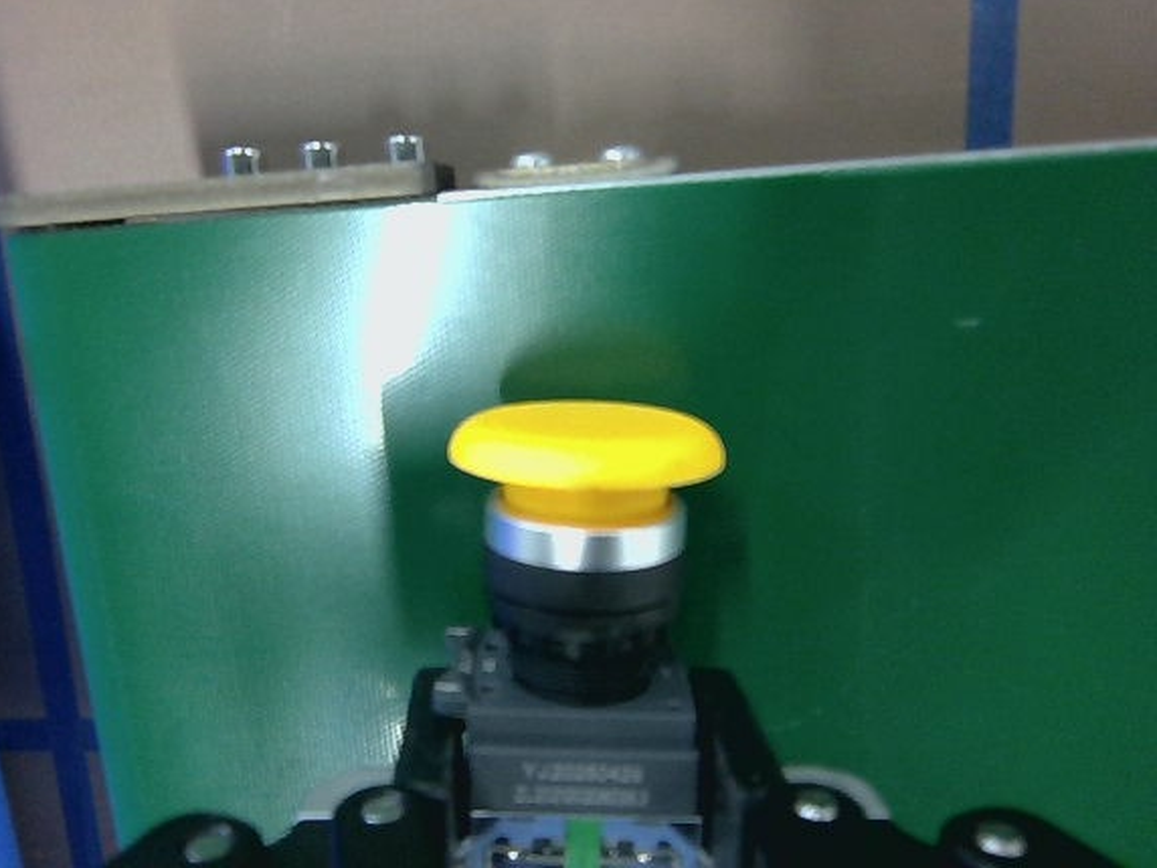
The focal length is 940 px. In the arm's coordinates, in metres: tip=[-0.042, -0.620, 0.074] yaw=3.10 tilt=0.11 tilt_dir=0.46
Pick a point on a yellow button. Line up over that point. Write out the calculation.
Yellow button: at (575, 462)
Spot straight below the gripper: (587, 722)
Gap right in the image ≈ -0.001 m
Gap up in the image ≈ 0.051 m
Image right, in the arm's axes = (cos(yaw), sin(yaw)) = (cos(3.10), sin(3.10)) = (-0.999, 0.042)
Image up, in the arm's axes = (-sin(yaw), cos(yaw)) = (-0.042, -0.999)
Move = gap right × image right + gap up × image up = -0.001 × (-0.999, 0.042) + 0.051 × (-0.042, -0.999) = (-0.001, -0.051) m
Target = tip + move = (-0.042, -0.620) + (-0.001, -0.051) = (-0.043, -0.671) m
Distance to move = √((-0.001)² + (-0.051)²) = 0.051 m
Lined up before moving (within 0.02 m)? 0.051 ≥ 0.02, so no
